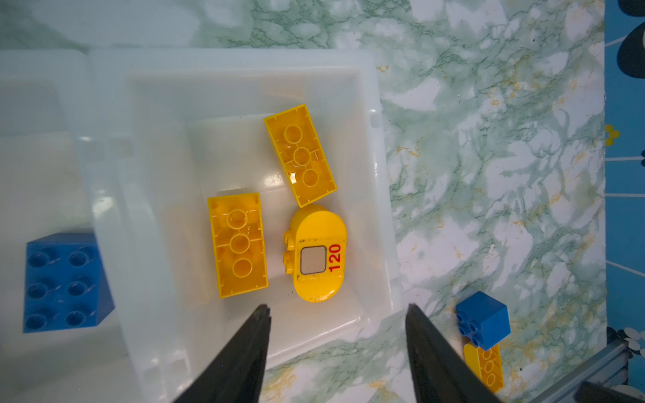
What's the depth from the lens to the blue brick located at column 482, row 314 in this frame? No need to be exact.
236 millimeters
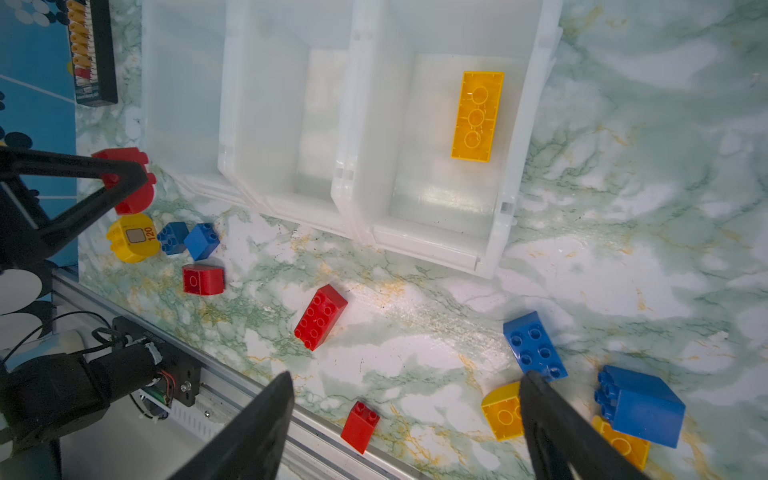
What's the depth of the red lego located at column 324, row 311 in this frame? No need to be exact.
287 millimeters
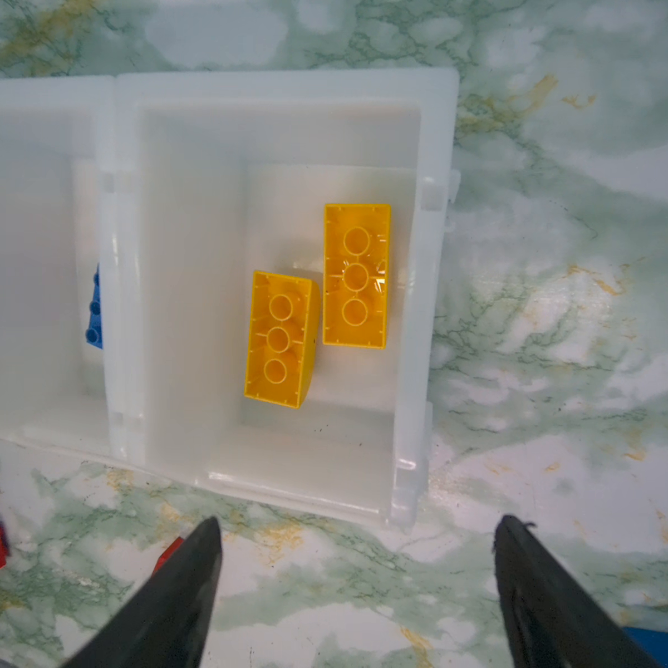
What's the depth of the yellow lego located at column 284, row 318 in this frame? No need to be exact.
191 millimeters
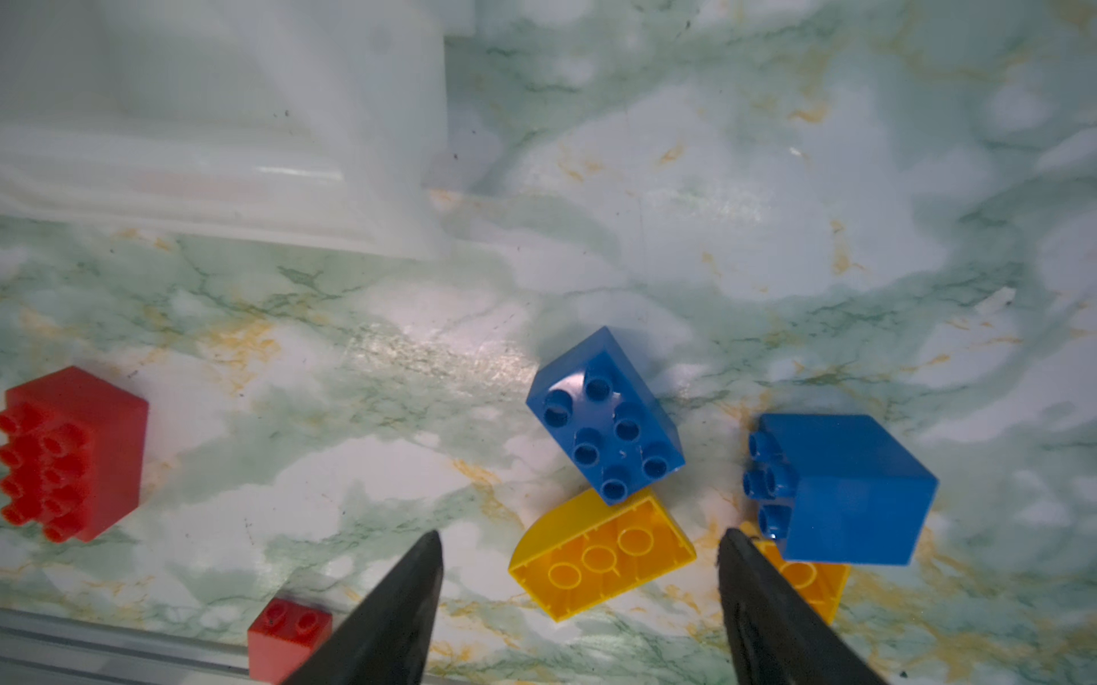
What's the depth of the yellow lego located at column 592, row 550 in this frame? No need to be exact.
145 millimeters
